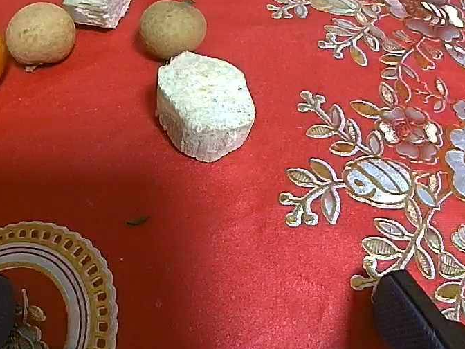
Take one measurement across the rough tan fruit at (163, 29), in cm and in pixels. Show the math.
True size ≈ 2.5 cm
Edge pixels: (141, 38), (202, 15)
Size in pixels = sqrt((202 - 141)^2 + (38 - 15)^2) = 65 px
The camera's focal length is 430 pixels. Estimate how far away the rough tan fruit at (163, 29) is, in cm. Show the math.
Depth = focal length * true size / size in pixels = 430 * 2.5 / 65 = 16.5 cm
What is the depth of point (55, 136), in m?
0.147
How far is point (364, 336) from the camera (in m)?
0.104
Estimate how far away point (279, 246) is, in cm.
12.1
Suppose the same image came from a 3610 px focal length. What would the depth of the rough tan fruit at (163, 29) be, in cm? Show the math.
Depth = focal length * true size / size in pixels = 3610 * 2.5 / 65 = 138.8 cm
